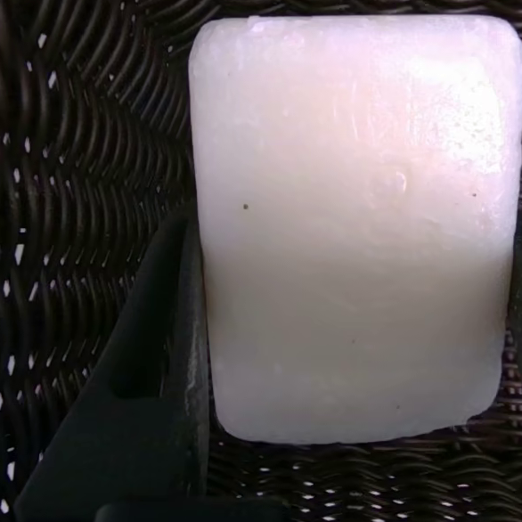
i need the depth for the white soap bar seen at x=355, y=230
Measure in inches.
4.4 in

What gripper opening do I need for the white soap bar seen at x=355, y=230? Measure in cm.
6.3 cm

